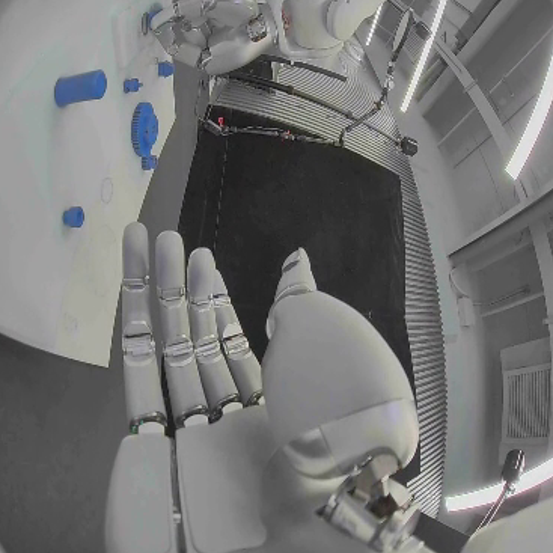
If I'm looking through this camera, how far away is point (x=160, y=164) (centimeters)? 33.6
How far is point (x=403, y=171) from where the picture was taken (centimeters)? 154.1
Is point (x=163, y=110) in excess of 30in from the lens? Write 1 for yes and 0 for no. 0
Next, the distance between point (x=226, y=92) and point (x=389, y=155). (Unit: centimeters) 138.0
